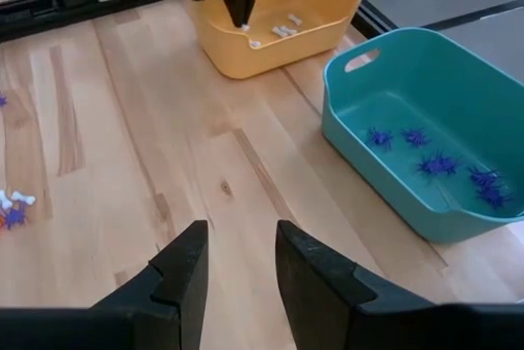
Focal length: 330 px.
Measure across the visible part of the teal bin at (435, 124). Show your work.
Actual span ~ 15.7 cm
Opposite edges: (377, 193), (503, 72)
Apparent span = sqrt((503 - 377)**2 + (193 - 72)**2) = 175 px
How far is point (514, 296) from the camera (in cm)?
27.3
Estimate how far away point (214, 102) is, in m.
0.407
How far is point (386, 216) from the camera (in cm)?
31.6
